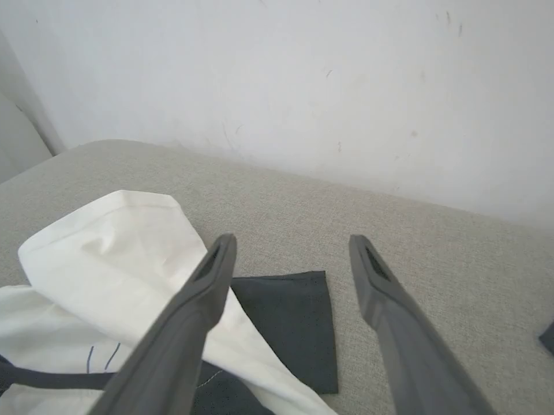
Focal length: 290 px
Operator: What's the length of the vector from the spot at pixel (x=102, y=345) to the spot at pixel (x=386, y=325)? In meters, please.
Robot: 0.23 meters
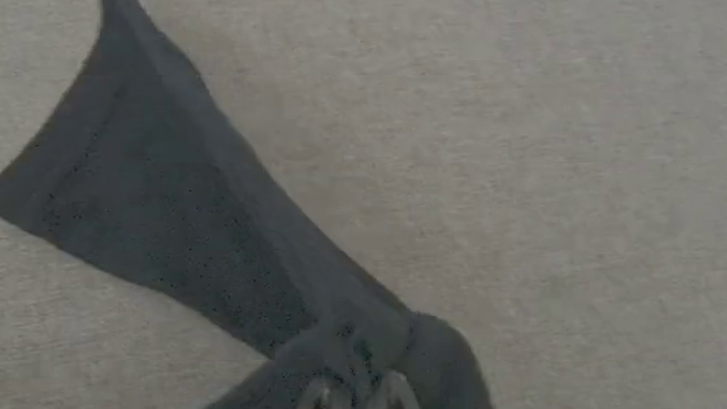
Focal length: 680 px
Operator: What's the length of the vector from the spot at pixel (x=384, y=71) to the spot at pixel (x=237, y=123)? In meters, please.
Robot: 0.06 meters
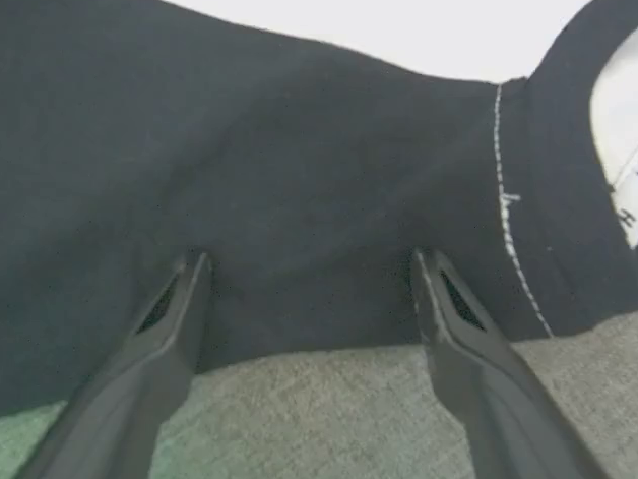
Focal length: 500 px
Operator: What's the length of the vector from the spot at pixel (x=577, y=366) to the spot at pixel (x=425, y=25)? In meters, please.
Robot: 0.09 meters
